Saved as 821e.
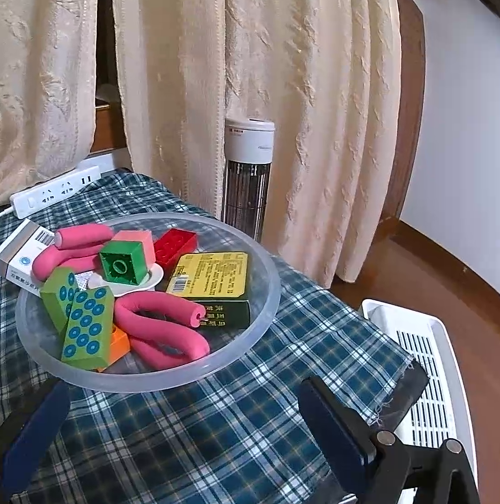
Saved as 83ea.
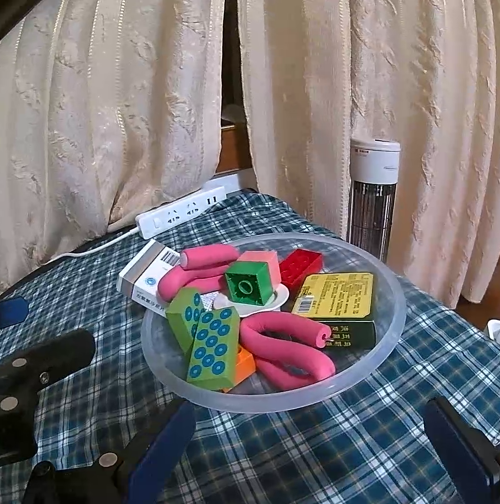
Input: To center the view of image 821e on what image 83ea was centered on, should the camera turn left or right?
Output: left
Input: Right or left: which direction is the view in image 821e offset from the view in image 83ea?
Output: right
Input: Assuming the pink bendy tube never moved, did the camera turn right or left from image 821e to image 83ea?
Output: left
